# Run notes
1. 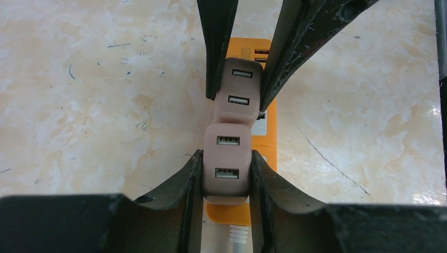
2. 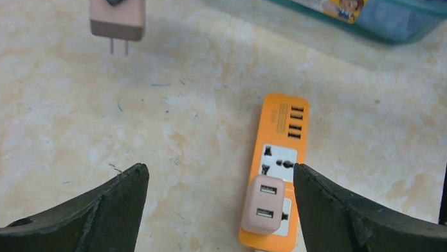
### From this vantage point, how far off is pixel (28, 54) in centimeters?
The depth is 36.4 cm.

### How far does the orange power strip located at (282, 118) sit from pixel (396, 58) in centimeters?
approx 19.8 cm

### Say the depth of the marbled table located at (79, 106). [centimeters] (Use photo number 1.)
Depth: 21.4 cm.

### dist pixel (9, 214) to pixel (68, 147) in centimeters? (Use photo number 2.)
Just about 8.4 cm.

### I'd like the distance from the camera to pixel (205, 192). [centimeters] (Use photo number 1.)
The camera is 11.2 cm from pixel (205, 192).

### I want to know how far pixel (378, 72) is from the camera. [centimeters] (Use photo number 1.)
23.3 cm or so.

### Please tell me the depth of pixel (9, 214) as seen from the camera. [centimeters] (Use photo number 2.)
The camera is 27.3 cm from pixel (9, 214).

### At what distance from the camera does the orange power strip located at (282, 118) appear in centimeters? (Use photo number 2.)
It's roughly 28.8 cm from the lens.

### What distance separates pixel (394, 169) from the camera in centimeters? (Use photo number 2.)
Somewhere near 29.6 cm.

